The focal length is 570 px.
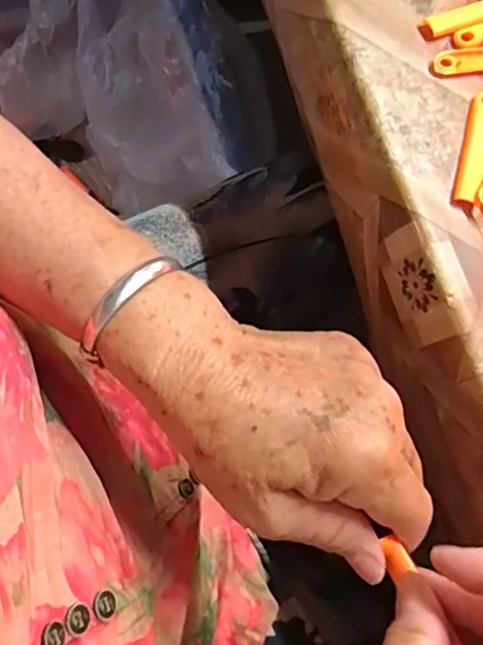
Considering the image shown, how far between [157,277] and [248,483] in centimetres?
8.8

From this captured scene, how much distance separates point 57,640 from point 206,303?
0.140 metres

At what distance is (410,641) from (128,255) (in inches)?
7.00

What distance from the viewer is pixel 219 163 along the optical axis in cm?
61.8

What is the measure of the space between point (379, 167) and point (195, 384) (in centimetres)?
17.6

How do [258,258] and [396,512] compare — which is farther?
[258,258]

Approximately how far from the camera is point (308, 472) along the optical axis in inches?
8.24

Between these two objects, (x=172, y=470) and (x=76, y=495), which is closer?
(x=76, y=495)

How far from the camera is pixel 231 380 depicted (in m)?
0.218

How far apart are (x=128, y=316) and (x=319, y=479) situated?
0.307 ft

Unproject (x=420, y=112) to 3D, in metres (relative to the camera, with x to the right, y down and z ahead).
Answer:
(0.103, -0.121, 0.319)

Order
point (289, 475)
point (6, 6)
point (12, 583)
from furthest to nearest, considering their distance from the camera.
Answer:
point (6, 6)
point (289, 475)
point (12, 583)

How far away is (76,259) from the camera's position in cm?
22.8

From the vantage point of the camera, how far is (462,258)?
11.82 inches

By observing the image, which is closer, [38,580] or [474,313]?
[38,580]

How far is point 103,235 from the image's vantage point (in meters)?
0.240

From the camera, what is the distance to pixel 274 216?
1.573 feet

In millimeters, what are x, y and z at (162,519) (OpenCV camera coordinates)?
(-45, 110, 334)

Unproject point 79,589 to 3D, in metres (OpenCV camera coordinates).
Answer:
(-0.066, 0.107, 0.241)

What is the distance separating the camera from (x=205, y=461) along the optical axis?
218 mm

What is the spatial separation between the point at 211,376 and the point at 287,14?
0.917ft

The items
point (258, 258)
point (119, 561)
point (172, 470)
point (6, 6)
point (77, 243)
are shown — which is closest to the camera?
point (77, 243)

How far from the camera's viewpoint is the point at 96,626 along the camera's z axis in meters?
0.244
